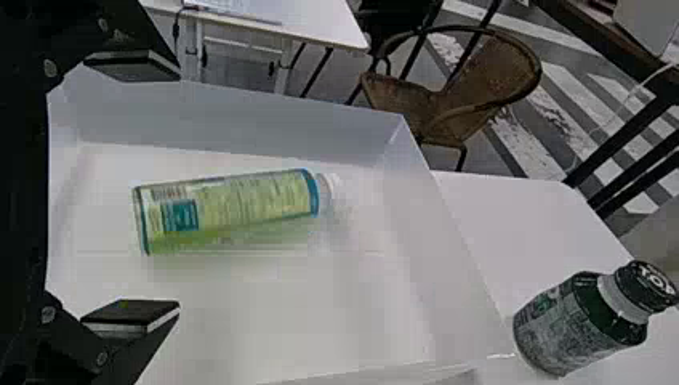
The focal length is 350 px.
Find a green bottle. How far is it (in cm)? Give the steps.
Position in the image: (231, 209)
Opposite edges: (136, 222), (335, 199)
Size in the image = sqrt((335 - 136)^2 + (222 - 199)^2) = 200 px
Physical size: about 16.4 cm
Depth = focal length * physical size / size in the image = 350 * 16.4 / 200 = 28.7 cm
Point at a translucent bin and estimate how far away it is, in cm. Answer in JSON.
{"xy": [425, 249], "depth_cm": 33.4}
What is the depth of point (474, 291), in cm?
26.9
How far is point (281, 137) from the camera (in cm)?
39.2
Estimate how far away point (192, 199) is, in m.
0.263
